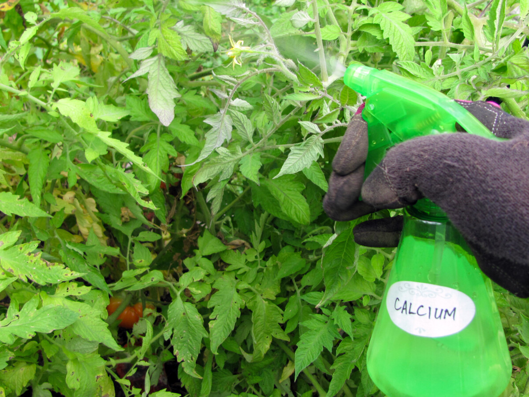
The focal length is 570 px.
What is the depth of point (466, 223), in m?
0.339
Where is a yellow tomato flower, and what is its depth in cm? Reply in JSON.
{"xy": [236, 51], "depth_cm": 41.5}
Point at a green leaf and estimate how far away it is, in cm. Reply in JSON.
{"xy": [185, 333], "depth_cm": 53.7}
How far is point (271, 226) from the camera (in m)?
0.664
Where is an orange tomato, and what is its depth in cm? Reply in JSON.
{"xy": [126, 313], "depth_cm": 69.2}
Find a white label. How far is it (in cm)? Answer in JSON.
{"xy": [429, 308], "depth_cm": 37.7}
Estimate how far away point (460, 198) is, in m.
0.338
